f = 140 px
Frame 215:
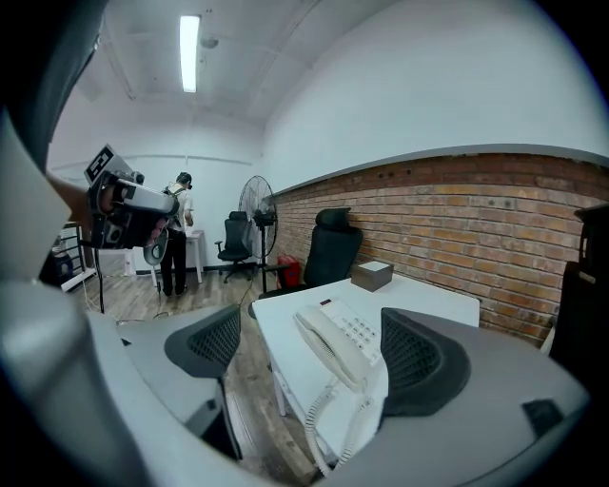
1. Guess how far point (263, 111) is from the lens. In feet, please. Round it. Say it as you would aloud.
seven feet
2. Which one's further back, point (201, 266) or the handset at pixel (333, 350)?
point (201, 266)
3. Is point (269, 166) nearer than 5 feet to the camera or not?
no
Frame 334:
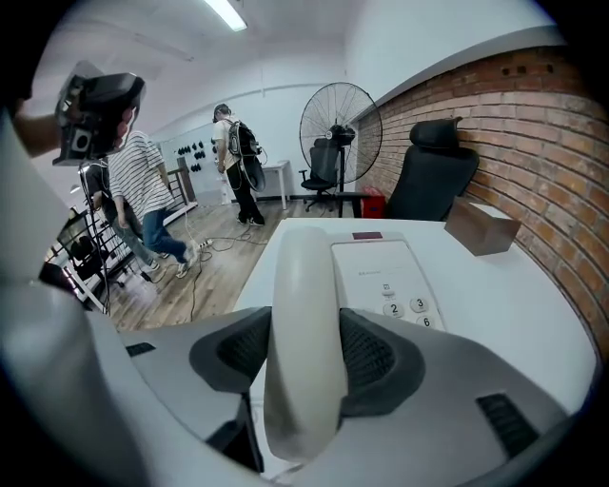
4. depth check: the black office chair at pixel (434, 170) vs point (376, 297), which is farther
the black office chair at pixel (434, 170)
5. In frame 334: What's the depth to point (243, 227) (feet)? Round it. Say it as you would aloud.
seven feet
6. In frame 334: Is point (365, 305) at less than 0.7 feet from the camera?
yes
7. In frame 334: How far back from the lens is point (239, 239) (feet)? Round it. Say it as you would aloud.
six feet
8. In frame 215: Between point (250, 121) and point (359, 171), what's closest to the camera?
point (359, 171)
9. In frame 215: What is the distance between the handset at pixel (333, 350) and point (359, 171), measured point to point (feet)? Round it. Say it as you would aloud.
four feet
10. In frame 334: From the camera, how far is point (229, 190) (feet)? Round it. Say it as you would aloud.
ten feet
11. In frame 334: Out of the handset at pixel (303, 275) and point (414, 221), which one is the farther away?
point (414, 221)
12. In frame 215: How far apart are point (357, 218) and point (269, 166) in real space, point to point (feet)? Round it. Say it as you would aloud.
six feet
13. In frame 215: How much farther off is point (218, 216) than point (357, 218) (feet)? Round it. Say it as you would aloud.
five feet
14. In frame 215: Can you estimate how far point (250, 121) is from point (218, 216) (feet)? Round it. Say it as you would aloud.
seven feet
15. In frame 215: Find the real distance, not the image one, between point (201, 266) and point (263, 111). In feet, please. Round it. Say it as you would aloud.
eleven feet
